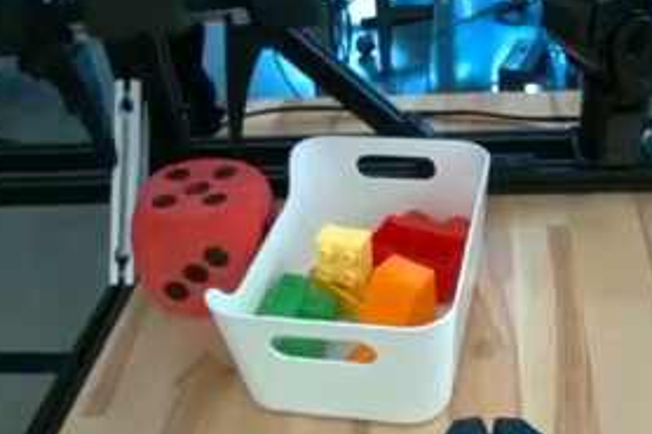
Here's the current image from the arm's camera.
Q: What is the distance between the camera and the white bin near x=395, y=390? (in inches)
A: 16.5 in.
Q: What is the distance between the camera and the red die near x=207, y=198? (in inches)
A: 19.1 in.
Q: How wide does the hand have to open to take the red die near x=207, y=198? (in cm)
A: 7.8 cm.
